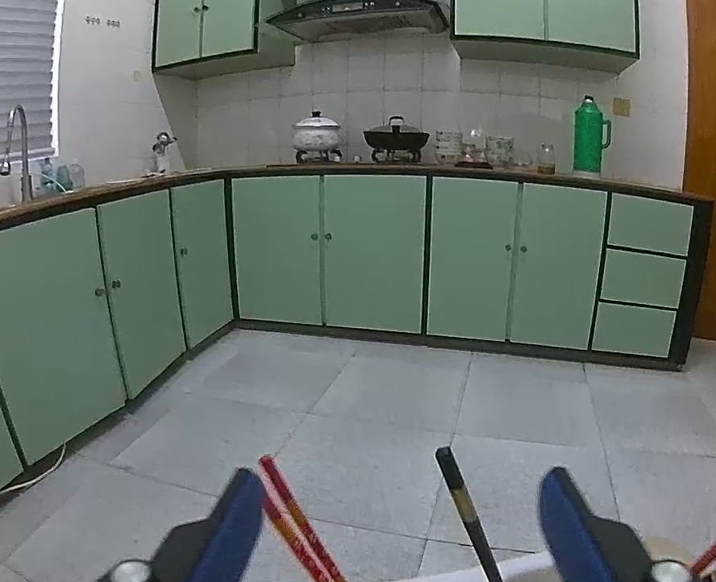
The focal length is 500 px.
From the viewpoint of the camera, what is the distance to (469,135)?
2346 mm

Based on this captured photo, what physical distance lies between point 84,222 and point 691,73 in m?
2.711

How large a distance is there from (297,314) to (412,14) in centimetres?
148.6

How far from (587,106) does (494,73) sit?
643 millimetres

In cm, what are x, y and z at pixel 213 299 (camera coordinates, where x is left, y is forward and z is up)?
(66.1, 220.8, -2.7)

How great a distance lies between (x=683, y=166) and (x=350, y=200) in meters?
1.679

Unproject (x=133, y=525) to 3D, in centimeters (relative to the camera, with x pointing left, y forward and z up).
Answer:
(58.9, 107.1, -57.2)

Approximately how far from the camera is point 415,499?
3.915ft

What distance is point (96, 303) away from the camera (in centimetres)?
145.2

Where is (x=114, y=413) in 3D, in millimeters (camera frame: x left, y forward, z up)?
(894, 1615, -414)

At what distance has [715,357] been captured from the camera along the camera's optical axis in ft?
6.536

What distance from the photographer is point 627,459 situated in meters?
1.286

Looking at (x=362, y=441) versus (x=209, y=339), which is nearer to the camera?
(x=362, y=441)

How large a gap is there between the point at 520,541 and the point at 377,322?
1.319 metres

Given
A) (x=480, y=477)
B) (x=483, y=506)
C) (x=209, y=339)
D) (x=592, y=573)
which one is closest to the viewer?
(x=592, y=573)

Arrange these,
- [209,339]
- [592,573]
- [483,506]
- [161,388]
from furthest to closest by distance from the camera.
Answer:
[209,339] → [161,388] → [483,506] → [592,573]

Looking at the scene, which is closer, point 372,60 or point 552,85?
point 552,85

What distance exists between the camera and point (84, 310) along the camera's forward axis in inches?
55.17

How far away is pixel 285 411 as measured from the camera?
5.404 ft

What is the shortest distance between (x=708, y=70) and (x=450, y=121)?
55.55 inches

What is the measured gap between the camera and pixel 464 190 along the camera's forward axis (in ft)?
6.364

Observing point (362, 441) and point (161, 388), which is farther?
point (161, 388)

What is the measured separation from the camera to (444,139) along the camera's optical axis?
79.49 inches
